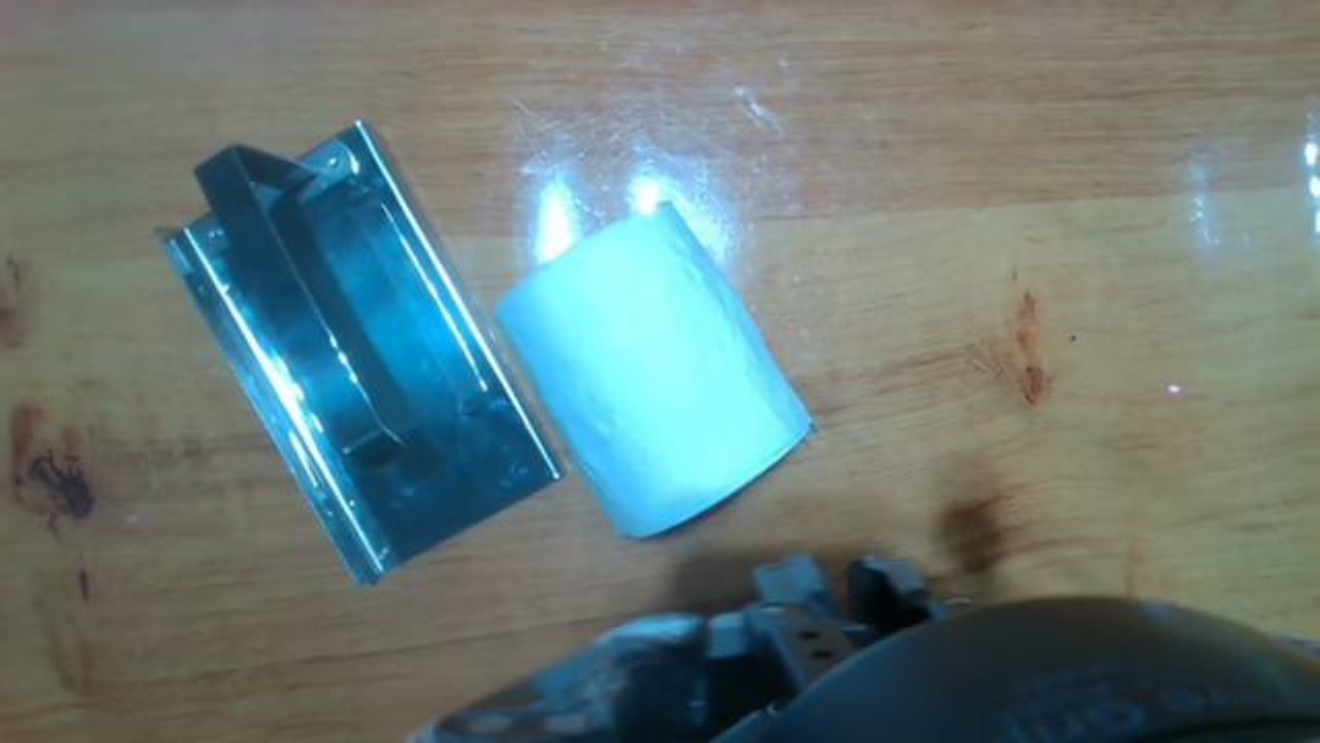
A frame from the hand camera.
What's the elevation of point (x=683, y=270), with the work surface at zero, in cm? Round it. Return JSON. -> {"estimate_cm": 7}
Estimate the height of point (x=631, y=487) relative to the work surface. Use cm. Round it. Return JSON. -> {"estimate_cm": 7}
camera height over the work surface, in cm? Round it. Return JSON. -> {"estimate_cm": 43}
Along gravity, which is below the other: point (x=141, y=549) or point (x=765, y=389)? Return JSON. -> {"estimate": "point (x=141, y=549)"}
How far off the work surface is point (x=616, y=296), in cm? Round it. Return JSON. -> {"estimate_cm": 9}
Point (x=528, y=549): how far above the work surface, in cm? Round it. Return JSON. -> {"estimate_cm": 0}
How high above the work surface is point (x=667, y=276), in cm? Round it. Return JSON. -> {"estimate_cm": 8}
